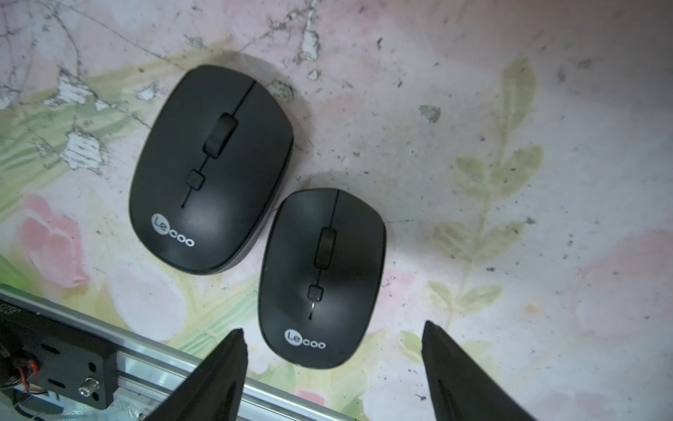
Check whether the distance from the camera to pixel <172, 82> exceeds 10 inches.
No
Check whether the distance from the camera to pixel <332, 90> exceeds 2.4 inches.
Yes
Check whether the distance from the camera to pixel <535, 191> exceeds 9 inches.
No
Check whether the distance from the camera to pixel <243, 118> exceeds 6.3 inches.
No
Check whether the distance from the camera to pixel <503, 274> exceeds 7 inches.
No
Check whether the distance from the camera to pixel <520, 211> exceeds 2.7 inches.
Yes
